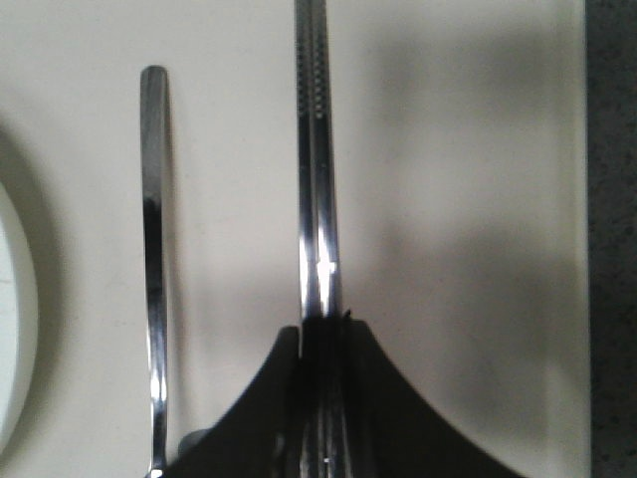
Question: how far away is point column 241, row 75 from the camera in this shot
I need it in inches. Answer in JSON.
Answer: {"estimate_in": 6.9}

Question: Find the depth of point column 333, row 99. I need it in inches. Answer in JSON.
Answer: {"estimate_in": 6.6}

Question: Estimate, in the real 3D scene, the distance from point column 200, row 202 to point column 412, row 315. I need it in inches. Answer in JSON.
Answer: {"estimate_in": 3.3}

Question: Checking: how far is point column 200, row 202 from my camera right now in inches? Answer in JSON.
Answer: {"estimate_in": 6.9}

Question: Point column 476, row 205 and point column 442, row 268: distance in inches? Answer in JSON.
Answer: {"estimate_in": 0.9}

